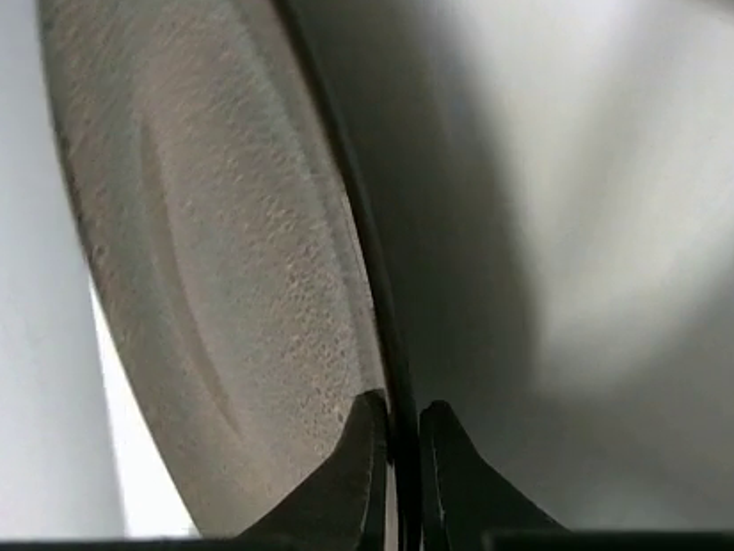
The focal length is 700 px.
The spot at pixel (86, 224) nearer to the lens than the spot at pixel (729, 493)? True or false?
false

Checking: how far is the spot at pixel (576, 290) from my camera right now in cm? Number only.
12.0

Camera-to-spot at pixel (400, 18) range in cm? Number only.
14.0

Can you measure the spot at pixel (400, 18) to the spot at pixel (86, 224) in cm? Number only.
18.1

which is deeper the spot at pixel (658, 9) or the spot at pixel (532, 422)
spot at pixel (532, 422)

